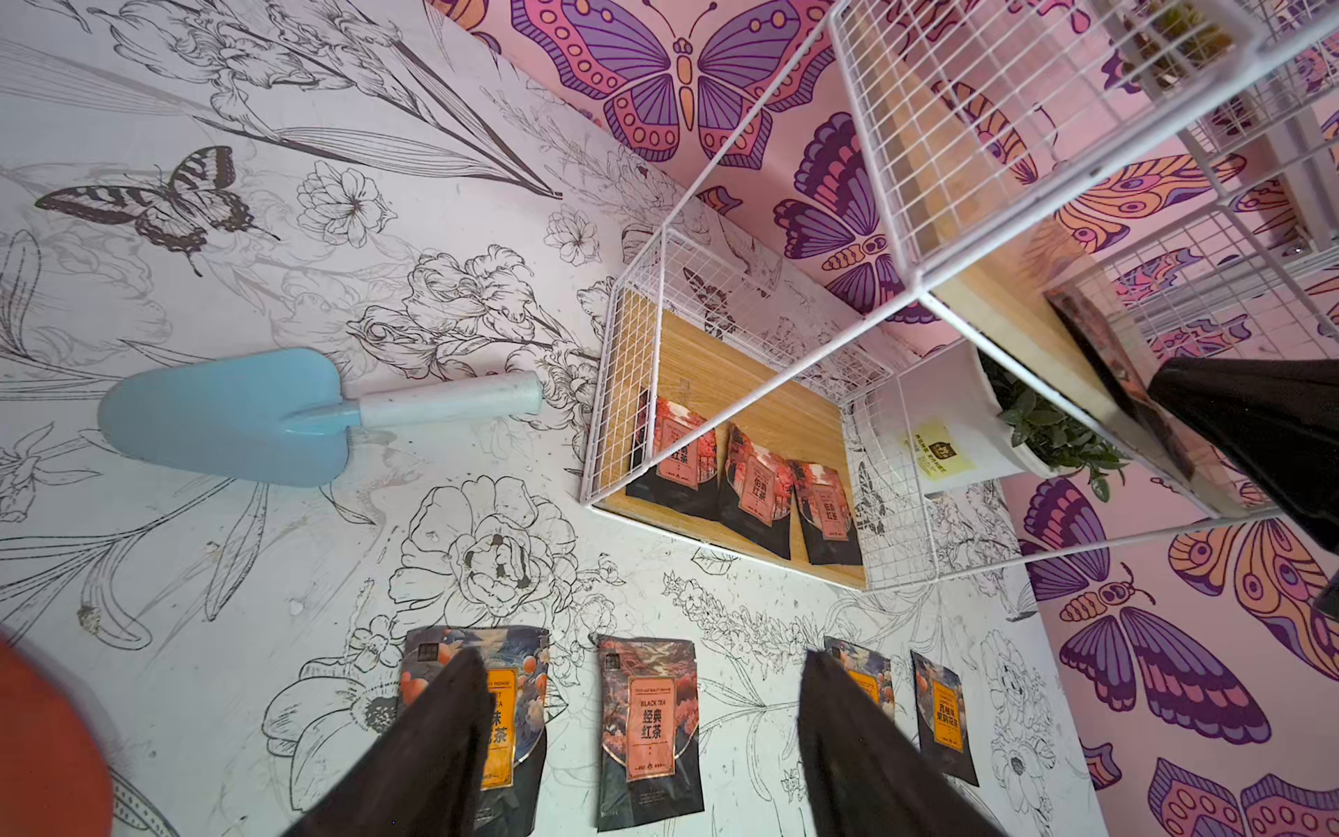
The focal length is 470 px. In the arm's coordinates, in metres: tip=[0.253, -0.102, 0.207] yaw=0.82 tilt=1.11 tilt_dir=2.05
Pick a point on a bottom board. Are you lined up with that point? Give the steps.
Bottom board: pixel (783, 420)
Going straight down, the gripper lands at: (429, 694)
Offset right in the image ≈ 0.277 m
Offset up in the image ≈ 0.221 m
Image right, in the arm's axes = (cos(yaw), sin(yaw)) = (cos(0.82), sin(0.82)) = (0.682, 0.731)
Image up, in the arm's axes = (-sin(yaw), cos(yaw)) = (-0.731, 0.682)
Move = offset right × image right + offset up × image up = 0.277 × (0.682, 0.731) + 0.221 × (-0.731, 0.682) = (0.027, 0.353) m
Target = tip + move = (0.253, -0.102) + (0.027, 0.353) = (0.280, 0.251) m
Distance to move = √(0.027² + 0.353²) = 0.354 m
Lined up (within 0.02 m)? 0.354 ≥ 0.02, so no
